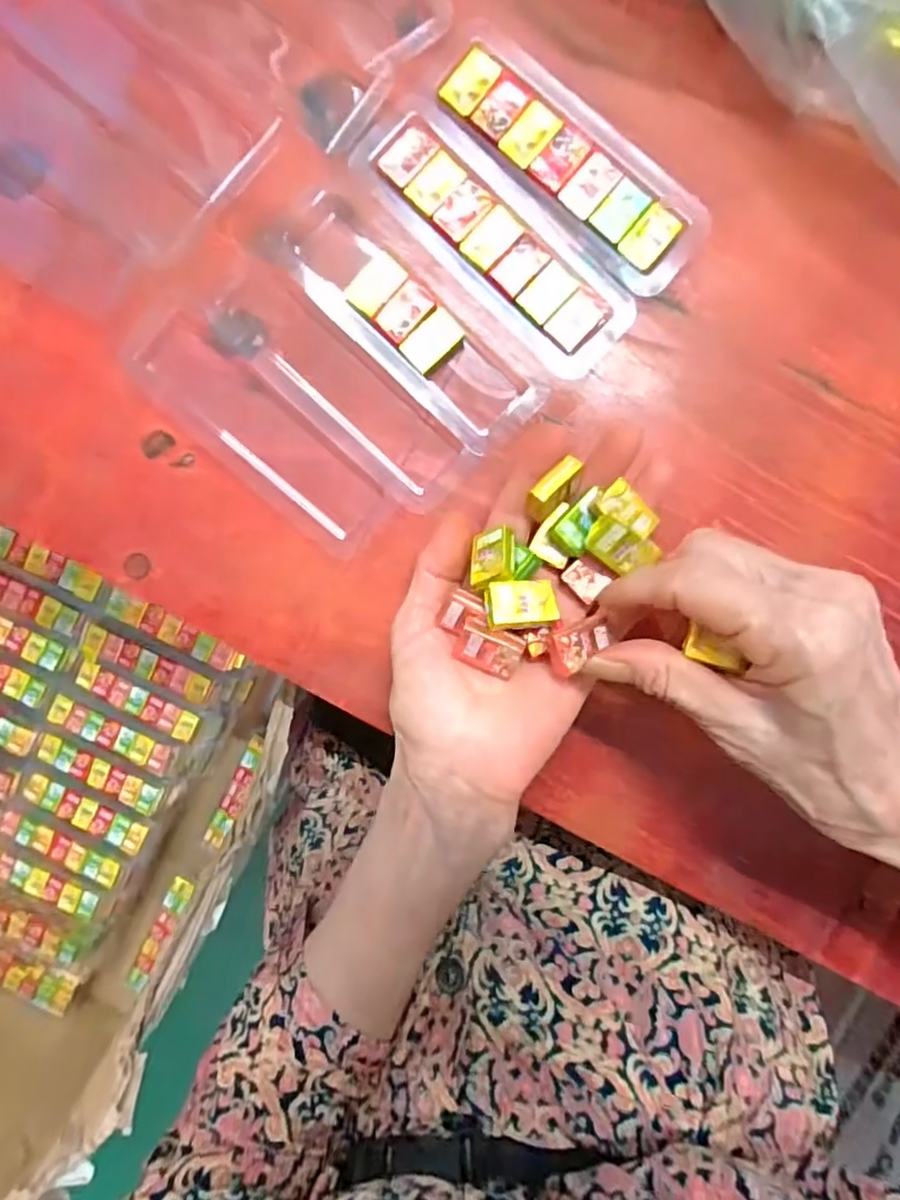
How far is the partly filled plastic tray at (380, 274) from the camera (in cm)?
28.4
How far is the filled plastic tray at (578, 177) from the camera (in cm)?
28.1
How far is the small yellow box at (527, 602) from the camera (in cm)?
24.0
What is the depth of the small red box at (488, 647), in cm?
24.7
